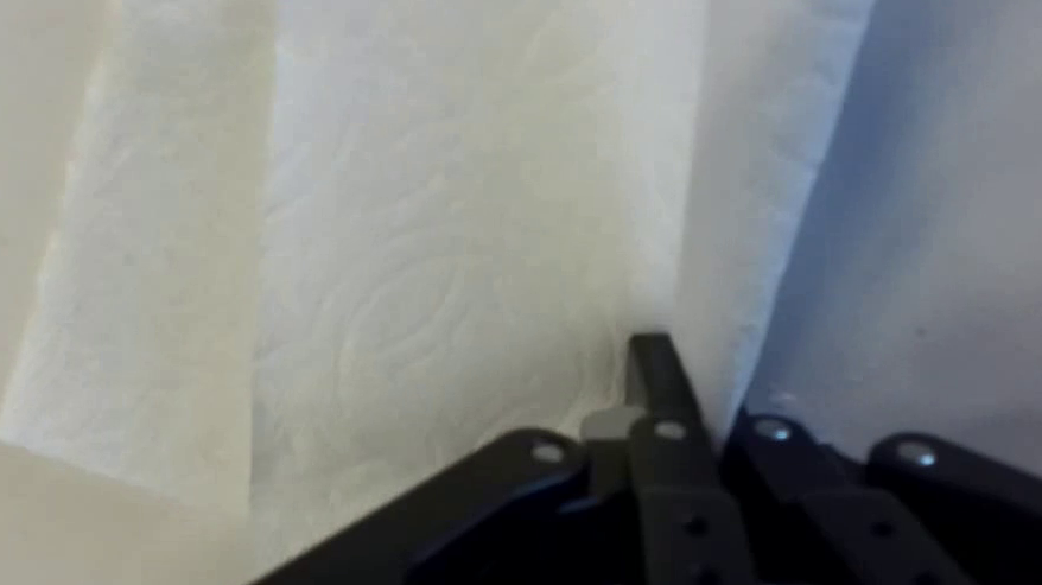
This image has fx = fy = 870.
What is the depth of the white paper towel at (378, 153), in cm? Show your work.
Real size ≈ 13.3 cm
Edge pixels: (98, 76), (781, 264)
Size in pixels = √((781 − 98)² + (264 − 76)²) = 708 px
Distance = focal length × real size / size in pixels = 870 × 13.3 / 708 = 16.3 cm
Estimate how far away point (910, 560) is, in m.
0.092
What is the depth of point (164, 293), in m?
0.182
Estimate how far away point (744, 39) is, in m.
0.145
